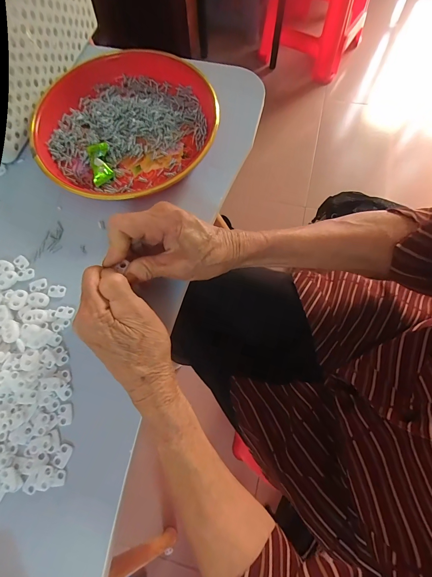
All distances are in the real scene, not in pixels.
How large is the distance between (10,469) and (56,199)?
10.88 inches

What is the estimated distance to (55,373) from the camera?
0.886 feet

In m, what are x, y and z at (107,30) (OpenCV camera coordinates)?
(-0.543, -1.283, 1.437)

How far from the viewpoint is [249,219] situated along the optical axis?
128.5 cm

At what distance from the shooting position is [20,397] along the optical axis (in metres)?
0.262

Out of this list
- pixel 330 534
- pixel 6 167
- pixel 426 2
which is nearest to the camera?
pixel 330 534

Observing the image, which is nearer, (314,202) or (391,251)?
(391,251)

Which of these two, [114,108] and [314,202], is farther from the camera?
[314,202]

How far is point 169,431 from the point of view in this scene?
21.8 cm

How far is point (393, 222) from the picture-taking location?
285 millimetres

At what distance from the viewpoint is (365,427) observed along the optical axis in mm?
287

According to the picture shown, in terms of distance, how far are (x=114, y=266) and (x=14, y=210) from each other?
0.187 metres

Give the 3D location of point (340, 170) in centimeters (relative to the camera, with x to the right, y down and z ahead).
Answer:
(82.1, -77.7, 189.7)

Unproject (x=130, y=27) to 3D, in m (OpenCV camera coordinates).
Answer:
(-0.428, -1.307, 1.446)

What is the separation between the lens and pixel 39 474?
24.2 centimetres

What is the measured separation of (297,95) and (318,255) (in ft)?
5.297

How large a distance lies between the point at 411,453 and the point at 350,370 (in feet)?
0.333

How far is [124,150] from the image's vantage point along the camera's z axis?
0.350m

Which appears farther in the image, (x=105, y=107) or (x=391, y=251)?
(x=105, y=107)

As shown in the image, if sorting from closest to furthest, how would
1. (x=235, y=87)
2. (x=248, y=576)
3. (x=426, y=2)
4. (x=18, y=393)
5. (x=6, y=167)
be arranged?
1. (x=248, y=576)
2. (x=18, y=393)
3. (x=6, y=167)
4. (x=235, y=87)
5. (x=426, y=2)

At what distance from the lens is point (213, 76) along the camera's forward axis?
41.3 centimetres

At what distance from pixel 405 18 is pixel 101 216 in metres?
2.572

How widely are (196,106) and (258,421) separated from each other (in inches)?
16.30
